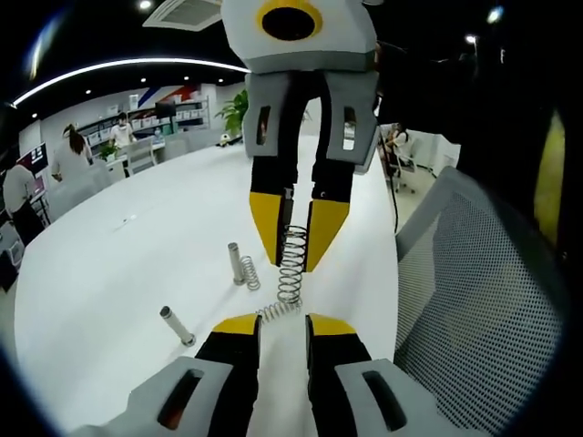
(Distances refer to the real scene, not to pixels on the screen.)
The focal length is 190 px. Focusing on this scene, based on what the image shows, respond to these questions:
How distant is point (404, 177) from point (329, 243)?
156.72 inches

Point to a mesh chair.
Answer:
(474, 291)

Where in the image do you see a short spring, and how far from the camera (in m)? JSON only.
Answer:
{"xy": [249, 273], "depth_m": 0.243}

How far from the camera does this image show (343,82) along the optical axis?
0.283 feet

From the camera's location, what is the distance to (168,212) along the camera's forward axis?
0.398 m

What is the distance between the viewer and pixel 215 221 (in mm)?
363

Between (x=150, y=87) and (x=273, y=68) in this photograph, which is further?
(x=150, y=87)

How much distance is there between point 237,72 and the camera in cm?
462.4

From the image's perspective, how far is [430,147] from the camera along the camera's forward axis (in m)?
3.307

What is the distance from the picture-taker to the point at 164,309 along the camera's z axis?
0.418 feet

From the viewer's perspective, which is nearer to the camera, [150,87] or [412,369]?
[412,369]

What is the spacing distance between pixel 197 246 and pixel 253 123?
0.248 m

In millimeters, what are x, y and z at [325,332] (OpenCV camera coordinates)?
(18, 51, 81)

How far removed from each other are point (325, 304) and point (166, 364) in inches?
7.49

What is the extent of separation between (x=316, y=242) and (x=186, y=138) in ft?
8.501

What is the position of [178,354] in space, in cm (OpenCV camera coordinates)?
(-11.0, 13.1, 14.0)

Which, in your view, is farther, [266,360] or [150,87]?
[150,87]

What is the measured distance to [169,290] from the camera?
0.212 meters

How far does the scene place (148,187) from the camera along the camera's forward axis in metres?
0.585
